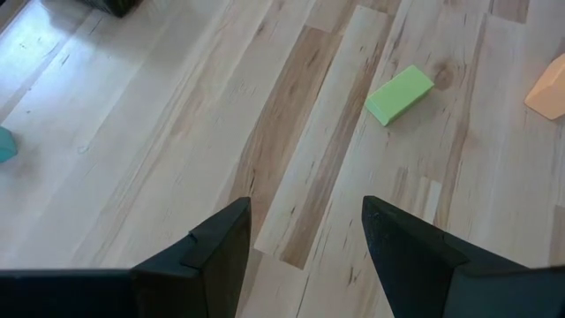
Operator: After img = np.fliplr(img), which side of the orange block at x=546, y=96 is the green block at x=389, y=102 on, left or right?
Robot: right
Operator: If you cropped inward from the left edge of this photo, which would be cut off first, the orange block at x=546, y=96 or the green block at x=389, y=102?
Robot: the green block
